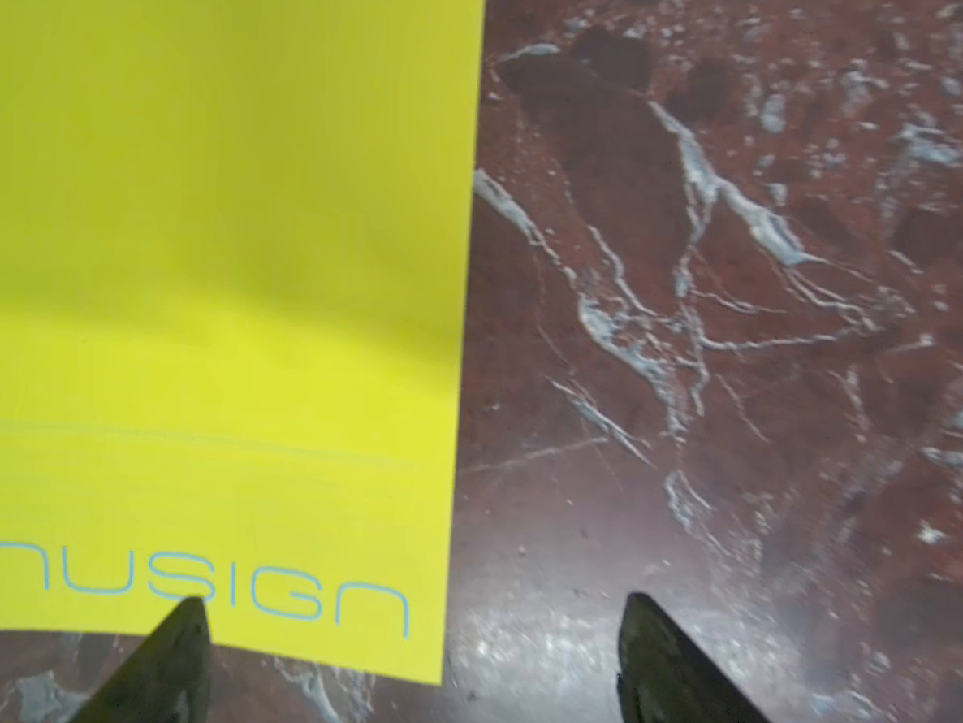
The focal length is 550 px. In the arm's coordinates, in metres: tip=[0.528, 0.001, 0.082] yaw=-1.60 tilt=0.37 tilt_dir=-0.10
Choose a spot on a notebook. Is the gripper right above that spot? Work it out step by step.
Notebook: pixel (183, 201)
Spot straight below the gripper: (408, 481)
Error right in the picture ≈ -0.058 m
Error up in the picture ≈ 0.072 m
Picture right, in the arm's axes = (cos(yaw), sin(yaw)) = (cos(-1.60), sin(-1.60)) = (-0.029, -1.000)
Picture up, in the arm's axes = (-sin(yaw), cos(yaw)) = (1.000, -0.029)
Move = error right * picture right + error up * picture up = -0.058 * (-0.029, -1.000) + 0.072 * (1.000, -0.029) = (0.074, 0.056) m
Goal = tip + move = (0.528, 0.001) + (0.074, 0.056) = (0.602, 0.057) m
Distance to move = sqrt(0.074^2 + 0.056^2) = 0.093 m
Lined up (within 0.02 m)? 0.093 >= 0.02, so no
